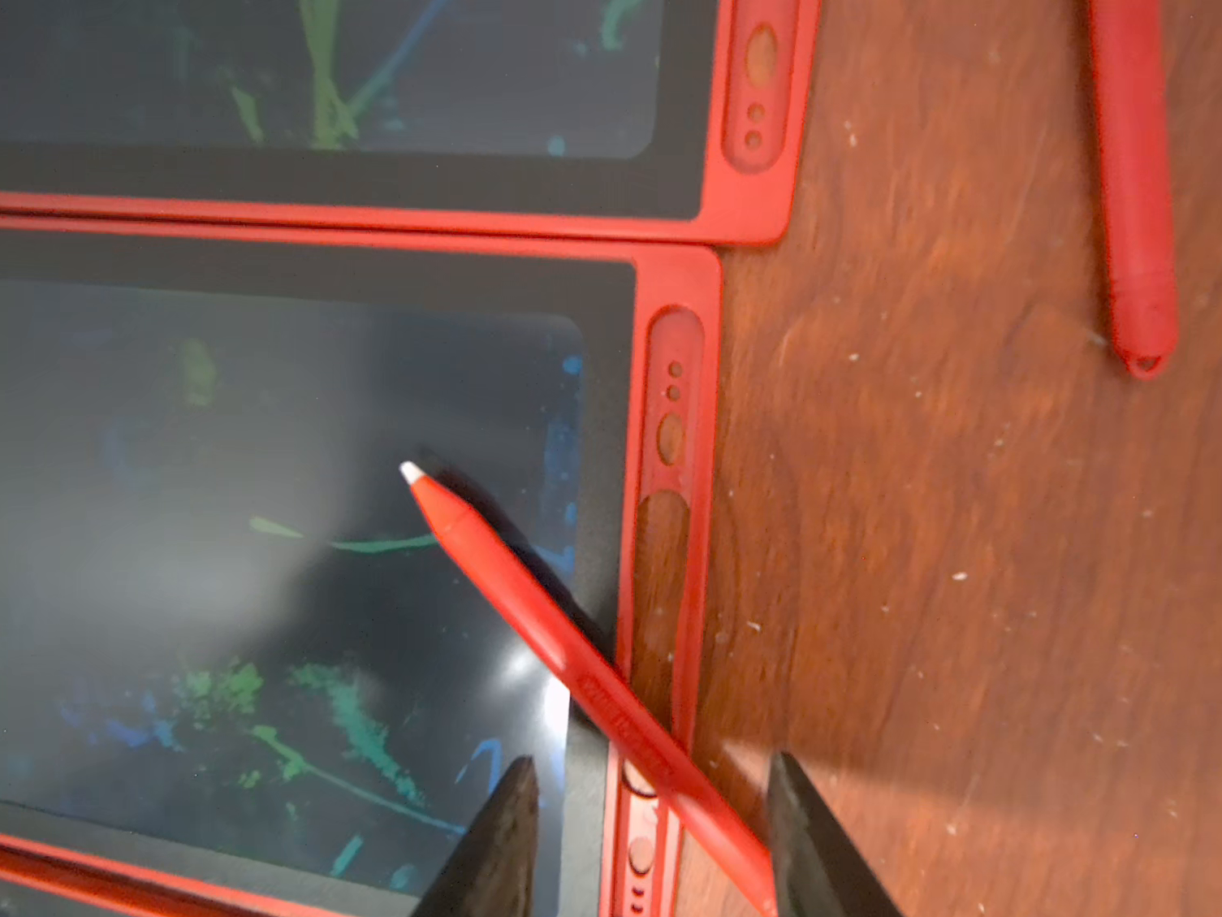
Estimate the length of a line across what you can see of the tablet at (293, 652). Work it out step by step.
Physical size ≈ 14.4 cm
Endpoints: (282, 916), (313, 231)
Size in pixels = √((313 − 282)² + (916 − 231)²) = 686 px
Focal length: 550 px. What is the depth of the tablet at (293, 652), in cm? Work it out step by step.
Distance from the camera = focal length × physical size / size in pixels = 550 × 14.4 / 686 = 11.5 cm
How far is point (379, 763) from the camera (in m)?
0.118
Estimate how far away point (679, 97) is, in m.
0.091
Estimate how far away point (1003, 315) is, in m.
0.090
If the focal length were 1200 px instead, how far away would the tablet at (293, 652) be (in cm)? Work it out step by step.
Distance from the camera = focal length × physical size / size in pixels = 1200 × 14.4 / 686 = 25.2 cm
